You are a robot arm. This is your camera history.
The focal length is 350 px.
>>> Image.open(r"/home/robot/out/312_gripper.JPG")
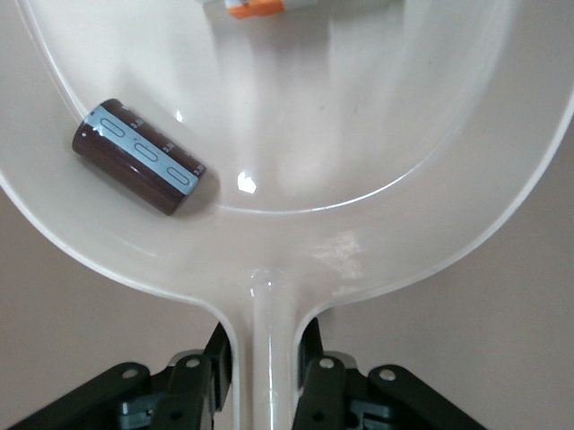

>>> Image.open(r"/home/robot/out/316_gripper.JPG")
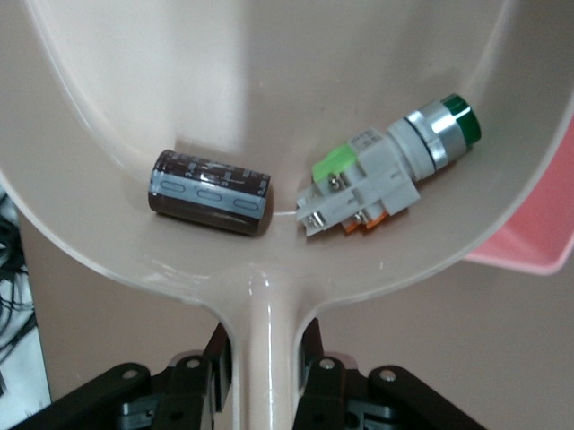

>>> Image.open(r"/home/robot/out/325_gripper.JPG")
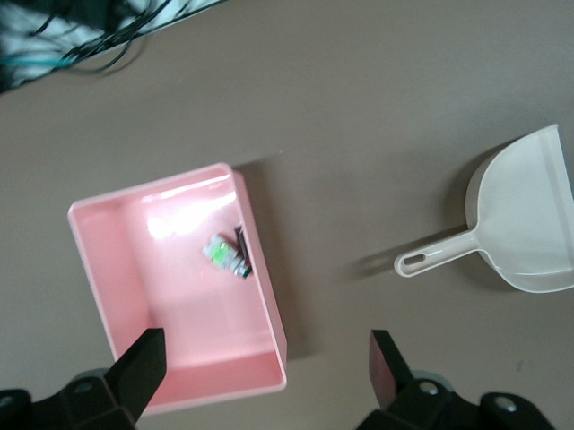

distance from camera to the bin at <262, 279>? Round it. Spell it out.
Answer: fifty centimetres
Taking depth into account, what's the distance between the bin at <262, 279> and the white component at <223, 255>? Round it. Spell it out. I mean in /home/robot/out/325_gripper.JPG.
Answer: ten centimetres
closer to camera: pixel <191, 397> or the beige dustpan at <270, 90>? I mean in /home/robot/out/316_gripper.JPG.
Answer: pixel <191, 397>
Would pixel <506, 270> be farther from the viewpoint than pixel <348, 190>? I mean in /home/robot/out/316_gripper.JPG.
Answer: yes
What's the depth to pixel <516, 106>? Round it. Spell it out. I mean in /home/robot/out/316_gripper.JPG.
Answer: fourteen centimetres
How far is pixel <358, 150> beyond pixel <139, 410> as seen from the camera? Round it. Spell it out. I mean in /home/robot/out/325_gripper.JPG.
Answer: forty-one centimetres
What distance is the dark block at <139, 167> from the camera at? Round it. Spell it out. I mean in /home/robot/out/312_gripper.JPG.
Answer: sixteen centimetres
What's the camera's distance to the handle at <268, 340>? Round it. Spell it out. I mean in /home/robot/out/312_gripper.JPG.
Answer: fourteen centimetres
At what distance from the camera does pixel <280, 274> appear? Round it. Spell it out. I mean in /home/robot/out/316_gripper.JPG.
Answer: sixteen centimetres
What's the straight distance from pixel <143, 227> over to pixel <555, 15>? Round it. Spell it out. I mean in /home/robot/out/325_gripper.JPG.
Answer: sixty-nine centimetres
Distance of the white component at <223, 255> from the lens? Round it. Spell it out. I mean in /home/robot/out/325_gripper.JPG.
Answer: fifty-seven centimetres
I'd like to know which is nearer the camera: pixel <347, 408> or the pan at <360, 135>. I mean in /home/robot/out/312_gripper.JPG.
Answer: pixel <347, 408>
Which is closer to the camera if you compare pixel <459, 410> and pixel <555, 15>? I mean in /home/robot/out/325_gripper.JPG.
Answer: pixel <459, 410>
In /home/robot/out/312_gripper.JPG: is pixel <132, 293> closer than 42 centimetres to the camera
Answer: yes
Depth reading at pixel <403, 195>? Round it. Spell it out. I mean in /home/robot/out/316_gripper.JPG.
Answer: sixteen centimetres
